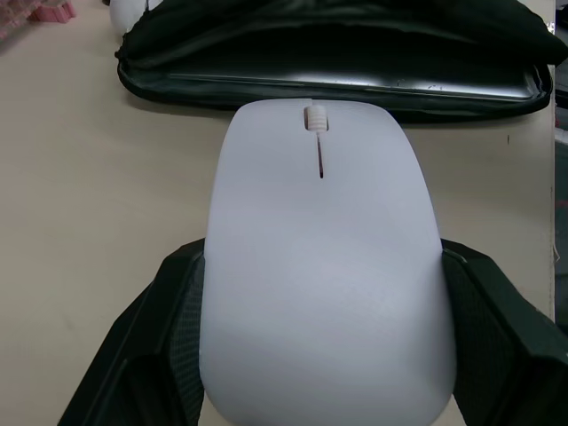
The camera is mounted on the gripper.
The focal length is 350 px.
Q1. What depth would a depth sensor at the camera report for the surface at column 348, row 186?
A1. 88 mm

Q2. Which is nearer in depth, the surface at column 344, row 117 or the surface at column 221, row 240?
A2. the surface at column 221, row 240

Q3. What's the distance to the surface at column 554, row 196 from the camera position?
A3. 213 mm

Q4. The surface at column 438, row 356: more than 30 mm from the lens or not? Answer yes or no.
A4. yes

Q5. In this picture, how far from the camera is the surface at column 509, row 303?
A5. 63 mm

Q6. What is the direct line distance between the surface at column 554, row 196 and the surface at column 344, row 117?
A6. 181 mm

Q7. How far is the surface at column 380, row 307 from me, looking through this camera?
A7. 72 mm

